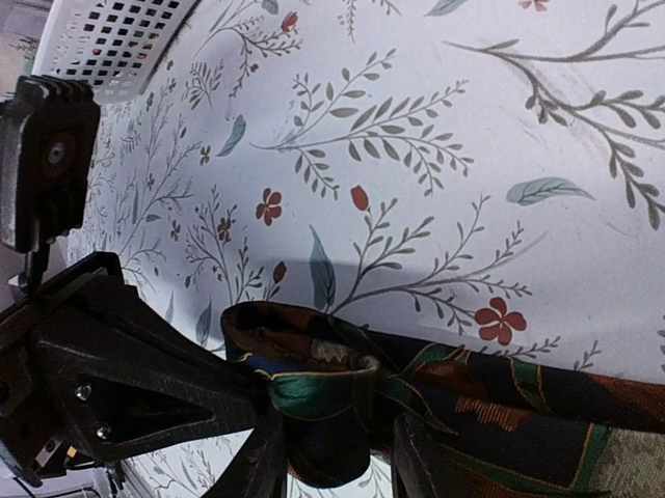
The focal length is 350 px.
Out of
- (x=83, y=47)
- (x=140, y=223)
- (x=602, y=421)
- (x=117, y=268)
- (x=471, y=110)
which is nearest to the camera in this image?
(x=602, y=421)

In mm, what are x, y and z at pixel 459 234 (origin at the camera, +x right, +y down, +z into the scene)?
(37, -3, 101)

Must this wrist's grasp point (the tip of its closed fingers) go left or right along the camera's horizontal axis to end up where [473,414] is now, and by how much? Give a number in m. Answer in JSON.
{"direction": "right", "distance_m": 0.037}

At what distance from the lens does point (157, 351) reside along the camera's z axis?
0.103 meters

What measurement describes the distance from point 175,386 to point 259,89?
0.453ft

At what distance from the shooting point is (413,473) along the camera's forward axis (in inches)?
2.68

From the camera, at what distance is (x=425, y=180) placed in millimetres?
108

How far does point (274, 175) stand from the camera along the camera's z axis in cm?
15.2

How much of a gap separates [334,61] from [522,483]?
0.524ft

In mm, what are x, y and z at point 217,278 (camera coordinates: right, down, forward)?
(-61, 17, 179)

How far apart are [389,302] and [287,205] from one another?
0.197 feet

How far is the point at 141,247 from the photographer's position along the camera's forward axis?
25.0cm

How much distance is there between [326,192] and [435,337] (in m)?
0.066

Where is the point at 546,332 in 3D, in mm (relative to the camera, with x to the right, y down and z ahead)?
(58, 24, 84)

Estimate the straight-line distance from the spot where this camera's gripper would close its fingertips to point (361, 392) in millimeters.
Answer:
12

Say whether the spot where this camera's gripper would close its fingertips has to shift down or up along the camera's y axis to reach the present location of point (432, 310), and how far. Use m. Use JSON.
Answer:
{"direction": "up", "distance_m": 0.032}

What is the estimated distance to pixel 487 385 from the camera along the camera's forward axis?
89mm

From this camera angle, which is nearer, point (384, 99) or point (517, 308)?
point (517, 308)

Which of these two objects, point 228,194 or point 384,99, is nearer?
point 384,99

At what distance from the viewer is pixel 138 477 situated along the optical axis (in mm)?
300

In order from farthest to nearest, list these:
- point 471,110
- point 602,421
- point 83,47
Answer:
point 83,47 → point 471,110 → point 602,421

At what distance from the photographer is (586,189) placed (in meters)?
0.077

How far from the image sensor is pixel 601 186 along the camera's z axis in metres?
0.075

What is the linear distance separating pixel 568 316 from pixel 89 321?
148 mm

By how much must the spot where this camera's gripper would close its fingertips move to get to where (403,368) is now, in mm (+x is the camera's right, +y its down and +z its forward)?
(20, -14, 13)

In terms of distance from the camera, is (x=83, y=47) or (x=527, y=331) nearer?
(x=527, y=331)
